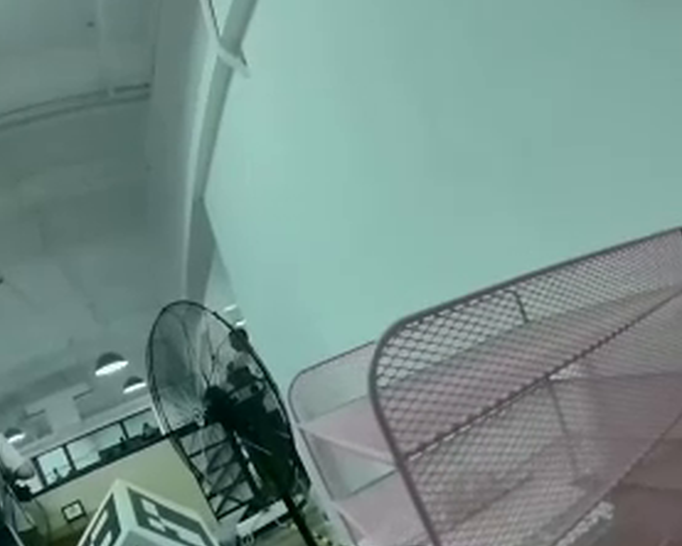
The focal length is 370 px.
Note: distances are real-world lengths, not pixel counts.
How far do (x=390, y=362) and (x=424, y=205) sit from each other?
1.740ft

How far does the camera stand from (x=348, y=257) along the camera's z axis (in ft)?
2.930

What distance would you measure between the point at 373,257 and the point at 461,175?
0.986ft

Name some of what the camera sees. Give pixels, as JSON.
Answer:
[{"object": "organizer", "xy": [577, 411]}]

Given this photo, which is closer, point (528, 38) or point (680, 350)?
point (680, 350)

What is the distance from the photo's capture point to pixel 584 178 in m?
0.371

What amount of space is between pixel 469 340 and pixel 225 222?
71.54 inches

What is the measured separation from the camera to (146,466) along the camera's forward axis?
7.758 feet

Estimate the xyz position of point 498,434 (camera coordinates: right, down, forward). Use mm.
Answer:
(64, 66, 134)

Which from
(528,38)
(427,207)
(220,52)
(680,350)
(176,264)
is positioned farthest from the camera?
(176,264)

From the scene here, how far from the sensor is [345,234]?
877mm

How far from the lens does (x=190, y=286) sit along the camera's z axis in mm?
3408

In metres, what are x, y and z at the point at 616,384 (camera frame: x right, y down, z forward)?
(0.154, 0.057, 0.165)

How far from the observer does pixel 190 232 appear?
246.3 centimetres

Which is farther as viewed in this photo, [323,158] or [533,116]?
[323,158]

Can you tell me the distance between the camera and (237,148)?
56.61 inches

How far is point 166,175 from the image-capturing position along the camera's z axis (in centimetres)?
267.5

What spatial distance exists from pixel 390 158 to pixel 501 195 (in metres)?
0.254
